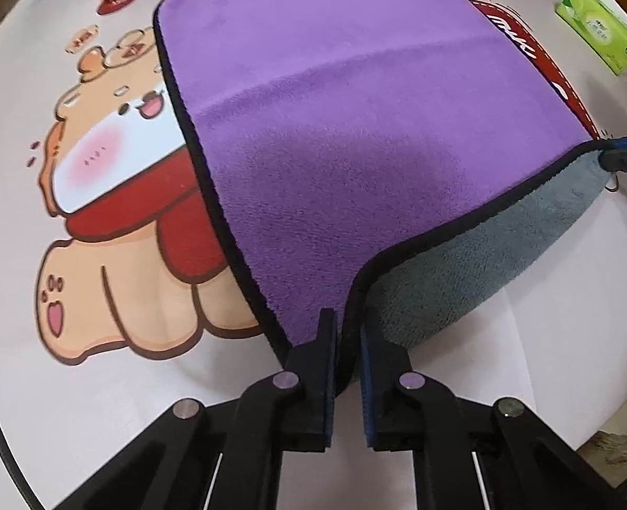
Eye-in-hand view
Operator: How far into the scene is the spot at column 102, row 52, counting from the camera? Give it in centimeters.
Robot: 18 cm
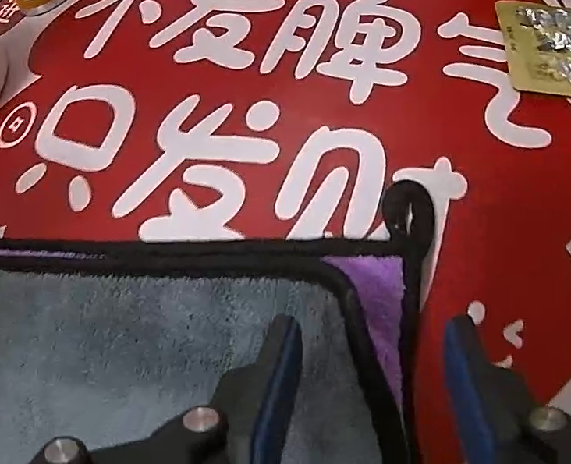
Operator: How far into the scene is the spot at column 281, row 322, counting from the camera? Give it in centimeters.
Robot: 12 cm
